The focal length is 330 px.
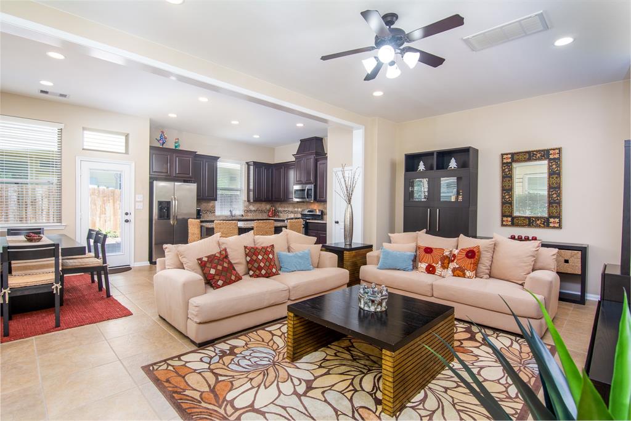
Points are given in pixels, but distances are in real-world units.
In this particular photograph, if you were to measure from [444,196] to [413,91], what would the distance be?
68.9 inches

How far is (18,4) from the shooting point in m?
2.60

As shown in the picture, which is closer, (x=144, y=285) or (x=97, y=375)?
(x=97, y=375)

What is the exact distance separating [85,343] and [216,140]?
19.5 feet

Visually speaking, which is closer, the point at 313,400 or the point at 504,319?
the point at 313,400

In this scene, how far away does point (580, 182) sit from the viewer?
14.6ft

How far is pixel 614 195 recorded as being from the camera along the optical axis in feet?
13.8

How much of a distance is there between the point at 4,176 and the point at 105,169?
133cm

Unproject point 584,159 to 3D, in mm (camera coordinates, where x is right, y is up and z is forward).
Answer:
(3574, 680, 4406)

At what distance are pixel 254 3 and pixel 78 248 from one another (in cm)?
313

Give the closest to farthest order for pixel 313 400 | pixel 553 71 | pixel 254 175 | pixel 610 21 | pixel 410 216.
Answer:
pixel 313 400, pixel 610 21, pixel 553 71, pixel 410 216, pixel 254 175

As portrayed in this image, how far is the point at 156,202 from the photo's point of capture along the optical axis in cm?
637

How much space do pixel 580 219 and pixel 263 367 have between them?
452cm

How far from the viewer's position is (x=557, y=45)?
10.7 ft

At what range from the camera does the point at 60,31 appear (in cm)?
277

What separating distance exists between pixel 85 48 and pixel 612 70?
18.2ft

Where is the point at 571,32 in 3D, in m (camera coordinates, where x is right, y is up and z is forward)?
(2.35, 1.63, 3.04)

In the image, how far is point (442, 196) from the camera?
5324 millimetres

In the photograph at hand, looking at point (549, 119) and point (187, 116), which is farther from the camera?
point (187, 116)

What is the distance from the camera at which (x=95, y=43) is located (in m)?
2.94

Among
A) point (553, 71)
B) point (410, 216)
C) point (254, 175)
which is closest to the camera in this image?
point (553, 71)

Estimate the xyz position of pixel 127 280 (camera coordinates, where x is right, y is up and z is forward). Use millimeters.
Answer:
(-2901, -1083, 5109)

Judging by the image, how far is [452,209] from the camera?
5.20 meters
